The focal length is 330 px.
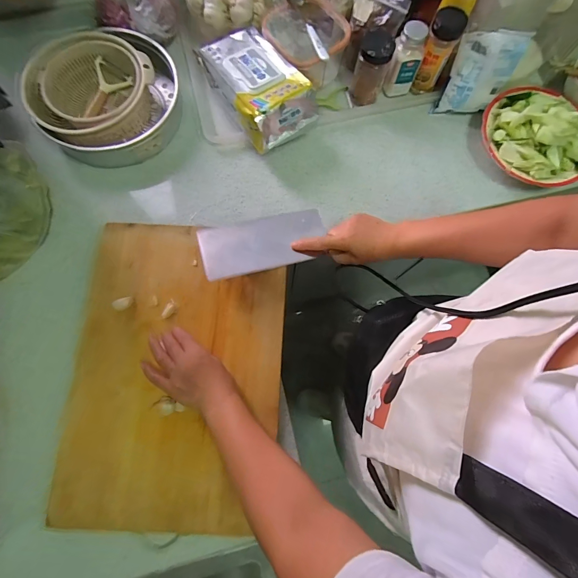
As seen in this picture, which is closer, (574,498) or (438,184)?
(574,498)

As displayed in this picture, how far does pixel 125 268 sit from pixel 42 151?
300mm

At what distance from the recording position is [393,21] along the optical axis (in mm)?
569

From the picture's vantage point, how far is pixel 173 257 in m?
0.547

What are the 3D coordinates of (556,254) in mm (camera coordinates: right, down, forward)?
(208, -27, 255)

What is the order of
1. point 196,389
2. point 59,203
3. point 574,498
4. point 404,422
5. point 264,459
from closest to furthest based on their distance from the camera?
point 574,498 < point 404,422 < point 264,459 < point 196,389 < point 59,203

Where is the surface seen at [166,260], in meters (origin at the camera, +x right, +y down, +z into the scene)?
(-0.205, -0.048, 0.547)

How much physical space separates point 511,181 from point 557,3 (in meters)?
0.272

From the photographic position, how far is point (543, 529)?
0.140 meters

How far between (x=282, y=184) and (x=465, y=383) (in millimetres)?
492

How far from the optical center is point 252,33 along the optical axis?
1.962 ft

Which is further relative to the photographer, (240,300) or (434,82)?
(434,82)

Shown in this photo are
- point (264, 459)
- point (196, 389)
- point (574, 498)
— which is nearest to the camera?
point (574, 498)

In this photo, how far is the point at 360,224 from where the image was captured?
49.7 centimetres

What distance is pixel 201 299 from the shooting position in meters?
0.535

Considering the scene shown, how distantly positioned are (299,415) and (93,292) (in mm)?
1028

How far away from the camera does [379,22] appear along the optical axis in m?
0.576

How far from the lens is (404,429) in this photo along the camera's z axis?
0.243 metres

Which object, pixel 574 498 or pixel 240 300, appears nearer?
pixel 574 498

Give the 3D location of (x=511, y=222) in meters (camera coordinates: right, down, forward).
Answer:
(0.264, -0.079, 0.387)

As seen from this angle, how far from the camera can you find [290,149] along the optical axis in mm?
620

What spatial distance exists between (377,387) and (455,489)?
6.52 inches

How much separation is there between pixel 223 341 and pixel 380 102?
56.0 centimetres
